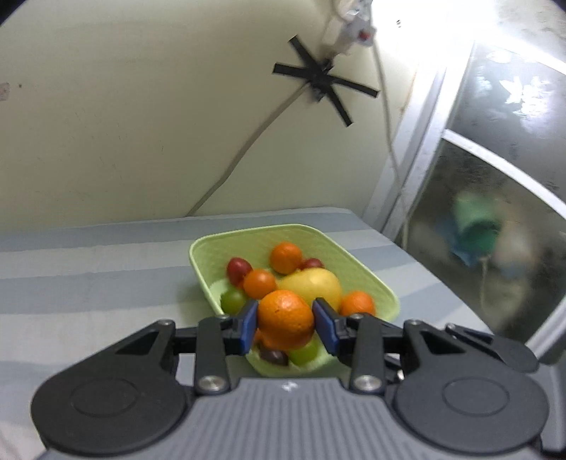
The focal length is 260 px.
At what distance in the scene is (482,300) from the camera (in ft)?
1.52

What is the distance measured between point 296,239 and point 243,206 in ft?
0.53

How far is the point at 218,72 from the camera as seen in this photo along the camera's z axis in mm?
302

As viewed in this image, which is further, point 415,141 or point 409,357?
point 415,141

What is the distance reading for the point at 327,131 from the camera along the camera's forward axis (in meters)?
0.45

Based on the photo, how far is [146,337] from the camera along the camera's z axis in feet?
0.26

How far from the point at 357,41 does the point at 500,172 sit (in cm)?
37.4

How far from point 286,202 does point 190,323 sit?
327 millimetres

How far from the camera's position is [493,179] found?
41.1 cm

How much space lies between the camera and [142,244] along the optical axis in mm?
312

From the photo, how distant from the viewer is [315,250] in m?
0.34

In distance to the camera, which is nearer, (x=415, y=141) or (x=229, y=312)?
(x=229, y=312)

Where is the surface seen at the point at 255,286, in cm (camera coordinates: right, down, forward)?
(-3.1, 3.9, 23.4)

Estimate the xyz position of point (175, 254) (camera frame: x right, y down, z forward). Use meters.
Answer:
(-0.144, 0.015, 0.313)

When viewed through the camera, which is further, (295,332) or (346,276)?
(346,276)

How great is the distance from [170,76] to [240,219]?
0.841 ft

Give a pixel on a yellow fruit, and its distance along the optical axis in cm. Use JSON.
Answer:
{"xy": [313, 285], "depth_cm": 22.6}

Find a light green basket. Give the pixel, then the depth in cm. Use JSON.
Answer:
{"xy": [375, 280], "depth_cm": 27.6}

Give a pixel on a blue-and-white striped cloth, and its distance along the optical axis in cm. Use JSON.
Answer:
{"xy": [88, 283], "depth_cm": 22.6}

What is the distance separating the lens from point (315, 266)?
29.9 centimetres
